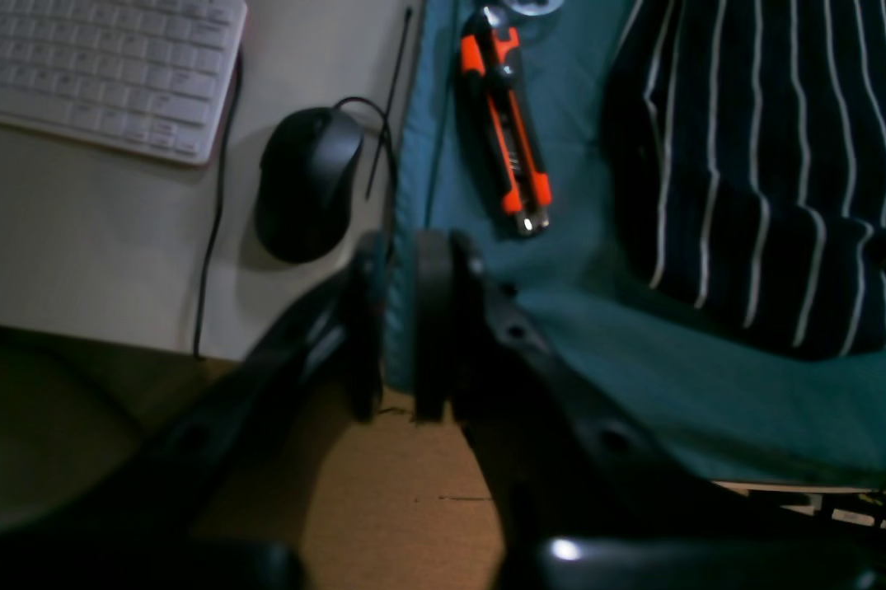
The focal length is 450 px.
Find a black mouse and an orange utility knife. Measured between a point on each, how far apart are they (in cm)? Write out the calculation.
Black mouse: at (310, 157), depth ≈ 28.0 cm
Orange utility knife: at (493, 79), depth ≈ 29.2 cm
Offset in the image plane ≈ 12.9 cm
Depth offset = 29.2 − 28.0 = 1.2 cm
Straight-line distance = √(offset in the image plane² + depth offset²) = √(12.9² + 1.2²) = 13.0 cm
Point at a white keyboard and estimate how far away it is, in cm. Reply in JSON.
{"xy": [94, 71], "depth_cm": 32.5}
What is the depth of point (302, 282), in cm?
30.0
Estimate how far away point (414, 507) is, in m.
0.97
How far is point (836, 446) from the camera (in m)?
0.26
